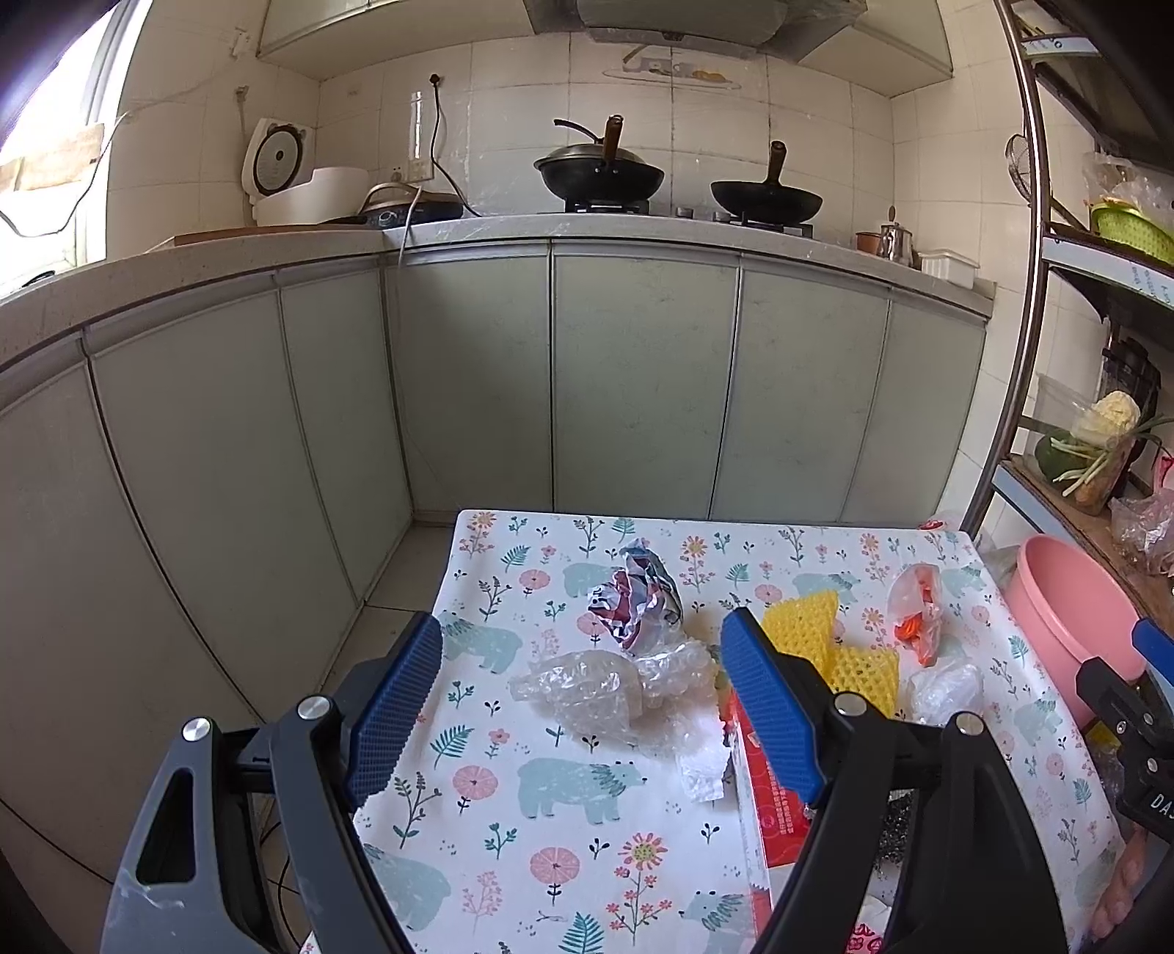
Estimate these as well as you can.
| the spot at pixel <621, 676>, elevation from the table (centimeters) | 4 |
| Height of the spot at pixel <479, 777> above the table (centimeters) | 0 |
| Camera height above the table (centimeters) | 24 |
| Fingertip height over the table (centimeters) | 14 |
